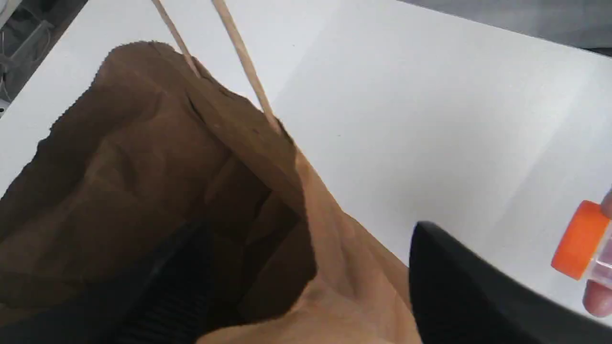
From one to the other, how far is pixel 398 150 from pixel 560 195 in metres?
0.14

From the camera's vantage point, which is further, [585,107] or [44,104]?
[44,104]

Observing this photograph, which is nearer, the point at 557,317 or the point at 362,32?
the point at 557,317

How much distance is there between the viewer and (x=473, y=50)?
0.42 meters

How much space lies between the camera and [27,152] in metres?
0.76

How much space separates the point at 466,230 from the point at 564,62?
0.551ft

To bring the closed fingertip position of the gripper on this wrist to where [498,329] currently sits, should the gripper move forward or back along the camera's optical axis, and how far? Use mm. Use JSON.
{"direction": "back", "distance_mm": 51}

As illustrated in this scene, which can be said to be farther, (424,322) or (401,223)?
(401,223)

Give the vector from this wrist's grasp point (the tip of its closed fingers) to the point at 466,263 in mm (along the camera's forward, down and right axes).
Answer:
(-29, -5, 33)

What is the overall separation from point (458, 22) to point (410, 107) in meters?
0.10

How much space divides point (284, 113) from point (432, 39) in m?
0.18

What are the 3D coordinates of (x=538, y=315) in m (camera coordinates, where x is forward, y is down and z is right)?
(0.072, 0.027, 0.037)

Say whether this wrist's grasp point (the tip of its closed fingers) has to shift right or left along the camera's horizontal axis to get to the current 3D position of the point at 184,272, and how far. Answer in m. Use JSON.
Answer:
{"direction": "left", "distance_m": 0.028}

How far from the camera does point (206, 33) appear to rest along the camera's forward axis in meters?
0.65

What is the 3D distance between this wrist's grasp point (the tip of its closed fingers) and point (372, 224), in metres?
0.29

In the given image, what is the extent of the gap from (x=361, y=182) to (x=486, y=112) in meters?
0.13

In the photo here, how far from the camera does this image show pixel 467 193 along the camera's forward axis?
374 millimetres

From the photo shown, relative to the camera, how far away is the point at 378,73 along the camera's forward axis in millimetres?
468

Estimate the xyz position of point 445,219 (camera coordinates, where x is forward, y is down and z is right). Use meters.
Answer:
(0.375, 0.062, 0.116)

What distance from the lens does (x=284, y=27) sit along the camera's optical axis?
22.42 inches

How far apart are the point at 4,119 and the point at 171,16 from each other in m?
0.43

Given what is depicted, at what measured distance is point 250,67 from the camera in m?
0.57

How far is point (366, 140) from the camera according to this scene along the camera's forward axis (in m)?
0.44

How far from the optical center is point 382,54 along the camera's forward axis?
0.47 meters

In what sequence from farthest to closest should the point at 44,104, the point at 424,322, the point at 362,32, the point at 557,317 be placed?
the point at 44,104 → the point at 362,32 → the point at 424,322 → the point at 557,317

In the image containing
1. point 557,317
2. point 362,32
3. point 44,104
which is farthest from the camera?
point 44,104

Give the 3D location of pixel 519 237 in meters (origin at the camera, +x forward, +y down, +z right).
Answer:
(0.342, 0.071, 0.164)
